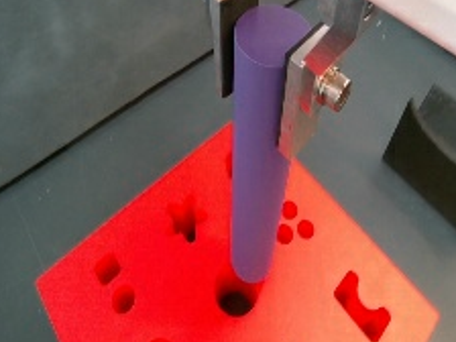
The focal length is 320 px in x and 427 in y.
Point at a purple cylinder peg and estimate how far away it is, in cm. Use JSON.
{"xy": [263, 39], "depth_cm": 13.0}
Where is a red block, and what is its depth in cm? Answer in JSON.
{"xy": [336, 332], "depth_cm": 24.0}
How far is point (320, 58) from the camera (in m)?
0.11
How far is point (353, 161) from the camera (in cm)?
38.4
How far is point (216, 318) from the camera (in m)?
0.24
